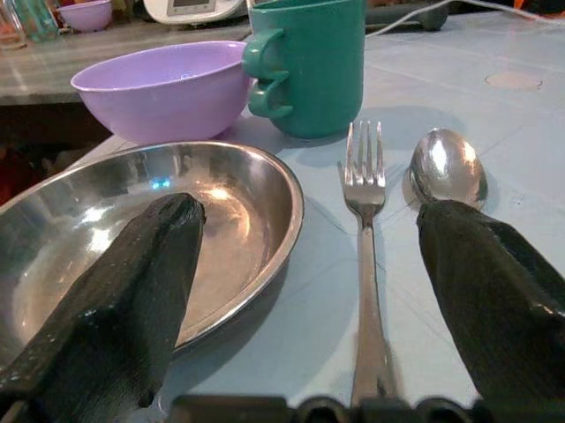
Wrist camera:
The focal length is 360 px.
The distance between the lens and the spot at x=214, y=326 is 110 millimetres.
The distance separating the spot at x=337, y=321 and the spot at x=379, y=353 is roughly 20 millimetres.
The offset in depth of the spot at x=364, y=19 relative to the spot at x=379, y=353 is 107 millimetres.
In the real scene, the spot at x=485, y=27 and the spot at x=214, y=326 are separated by 605 millimetres, point to point.
Seen from the camera, of the spot at x=273, y=332 and the spot at x=485, y=27 the further one is the spot at x=485, y=27.
Measured from the camera, the spot at x=337, y=321 is 141 millimetres away.
Looking through the camera, the spot at x=308, y=281 is about 158 millimetres away.
